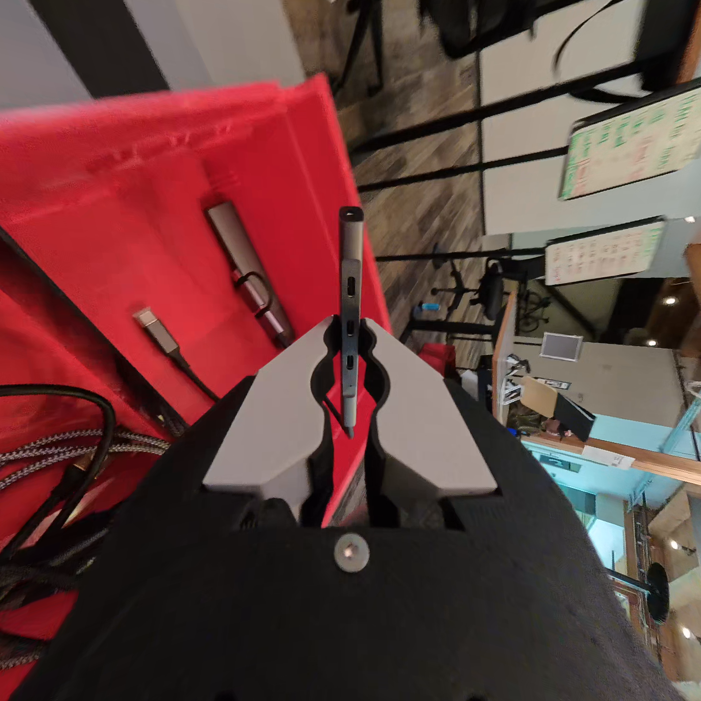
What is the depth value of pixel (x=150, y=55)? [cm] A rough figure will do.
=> 17 centimetres
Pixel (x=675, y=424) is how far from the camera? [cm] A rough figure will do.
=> 489 centimetres
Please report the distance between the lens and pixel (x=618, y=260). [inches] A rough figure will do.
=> 43 inches
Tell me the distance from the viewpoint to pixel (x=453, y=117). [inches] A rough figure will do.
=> 53 inches
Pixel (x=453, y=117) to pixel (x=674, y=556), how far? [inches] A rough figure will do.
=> 293 inches
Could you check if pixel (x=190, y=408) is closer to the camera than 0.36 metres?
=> yes
